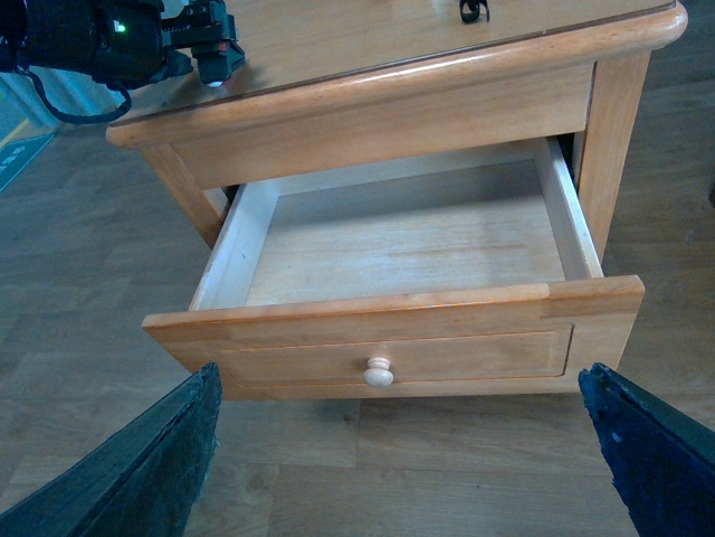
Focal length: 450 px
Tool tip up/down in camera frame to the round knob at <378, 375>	Down.
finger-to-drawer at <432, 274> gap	36 cm.
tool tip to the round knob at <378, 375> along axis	18 cm.
